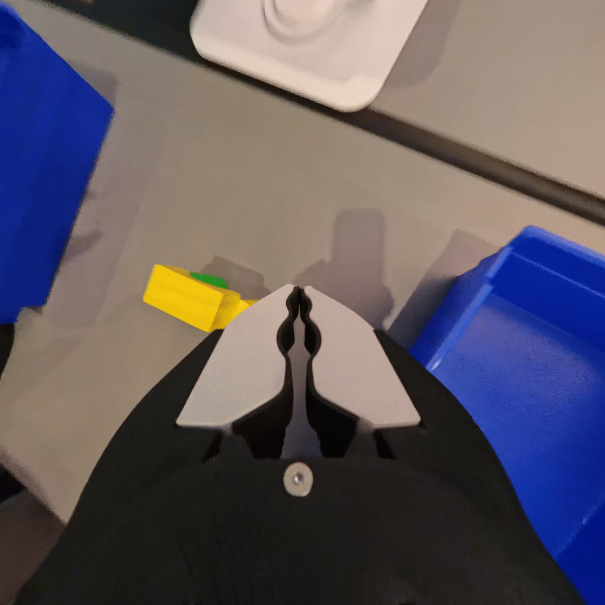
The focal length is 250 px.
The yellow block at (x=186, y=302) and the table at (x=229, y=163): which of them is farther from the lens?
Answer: table
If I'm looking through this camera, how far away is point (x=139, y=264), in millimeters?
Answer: 300
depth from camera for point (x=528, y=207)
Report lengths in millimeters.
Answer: 219
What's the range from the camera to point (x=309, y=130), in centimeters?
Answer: 25.9
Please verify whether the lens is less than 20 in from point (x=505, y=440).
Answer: yes
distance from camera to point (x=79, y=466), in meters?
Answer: 0.320
